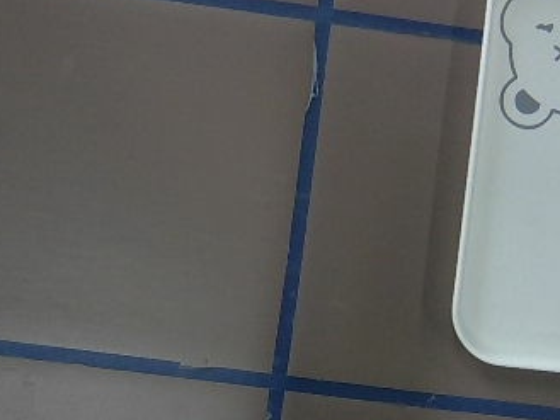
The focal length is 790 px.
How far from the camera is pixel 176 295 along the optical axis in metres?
0.501

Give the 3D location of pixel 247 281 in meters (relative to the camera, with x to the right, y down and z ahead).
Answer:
(-0.021, 0.046, 0.504)

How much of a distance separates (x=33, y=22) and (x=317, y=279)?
0.244m

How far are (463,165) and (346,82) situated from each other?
93 mm

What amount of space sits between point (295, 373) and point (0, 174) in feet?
0.745

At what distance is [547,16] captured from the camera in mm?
527

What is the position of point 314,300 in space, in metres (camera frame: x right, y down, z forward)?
(0.022, 0.058, 0.505)

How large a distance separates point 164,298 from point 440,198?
0.622 ft

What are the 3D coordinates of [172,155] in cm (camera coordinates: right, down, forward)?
(-6.9, -3.5, 50.9)

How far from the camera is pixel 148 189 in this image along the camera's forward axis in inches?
19.94

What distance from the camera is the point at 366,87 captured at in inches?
20.42

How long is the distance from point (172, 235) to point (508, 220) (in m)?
0.217

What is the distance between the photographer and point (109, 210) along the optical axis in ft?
1.654

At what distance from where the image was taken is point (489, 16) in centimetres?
52.4

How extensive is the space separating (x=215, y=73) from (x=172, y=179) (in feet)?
0.240

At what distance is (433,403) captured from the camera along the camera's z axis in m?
0.503

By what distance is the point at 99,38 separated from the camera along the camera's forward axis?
514 mm

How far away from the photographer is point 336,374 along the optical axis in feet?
1.645
